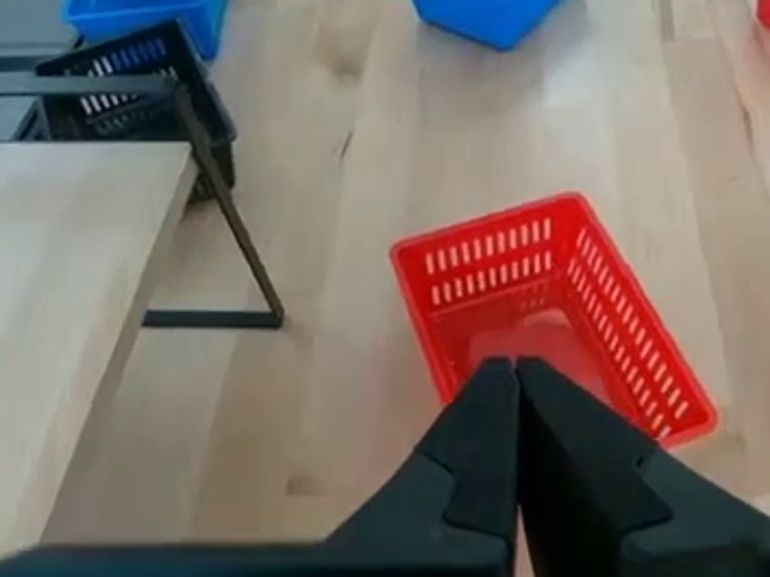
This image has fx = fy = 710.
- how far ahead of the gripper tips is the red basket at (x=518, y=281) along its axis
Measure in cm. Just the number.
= 29.9
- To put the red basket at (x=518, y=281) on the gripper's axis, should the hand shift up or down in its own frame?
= down
